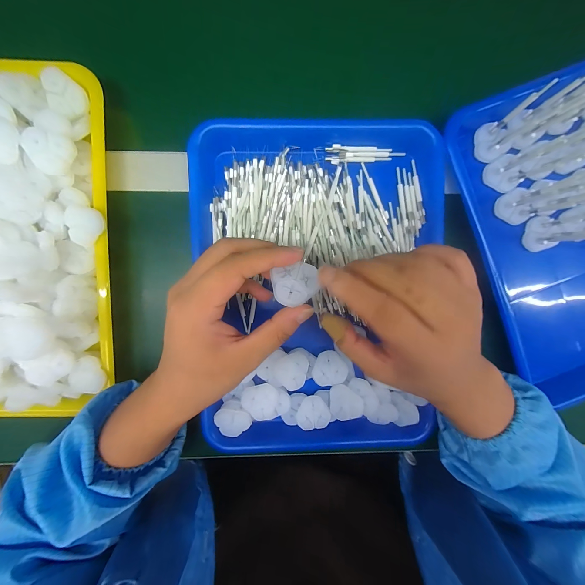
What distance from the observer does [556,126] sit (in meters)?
0.261

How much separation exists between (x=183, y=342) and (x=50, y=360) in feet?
0.536

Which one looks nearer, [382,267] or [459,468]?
[382,267]

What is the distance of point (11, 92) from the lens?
0.221 metres

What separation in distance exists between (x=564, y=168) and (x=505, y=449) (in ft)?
0.950

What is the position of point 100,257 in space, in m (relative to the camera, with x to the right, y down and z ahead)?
(-0.188, -0.034, 0.245)

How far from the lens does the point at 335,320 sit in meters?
0.195

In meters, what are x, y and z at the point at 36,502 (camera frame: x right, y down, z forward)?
(-0.193, 0.159, 0.189)

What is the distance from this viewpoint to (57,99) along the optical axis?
0.234m

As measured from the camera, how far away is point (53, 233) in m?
0.235

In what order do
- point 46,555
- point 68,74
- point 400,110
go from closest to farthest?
point 46,555
point 68,74
point 400,110

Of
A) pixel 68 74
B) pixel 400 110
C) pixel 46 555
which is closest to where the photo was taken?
pixel 46 555

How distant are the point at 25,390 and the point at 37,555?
0.137 meters

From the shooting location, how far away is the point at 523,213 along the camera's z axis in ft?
0.878

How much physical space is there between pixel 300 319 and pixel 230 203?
0.148 meters

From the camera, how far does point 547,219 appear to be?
26.5cm

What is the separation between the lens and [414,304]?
15.5 centimetres

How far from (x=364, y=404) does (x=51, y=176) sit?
0.366 meters

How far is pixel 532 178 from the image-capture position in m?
0.274

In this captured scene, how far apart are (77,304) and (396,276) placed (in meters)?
0.290

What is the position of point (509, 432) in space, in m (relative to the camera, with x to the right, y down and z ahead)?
(0.181, 0.117, 0.209)

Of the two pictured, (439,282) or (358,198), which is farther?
(358,198)
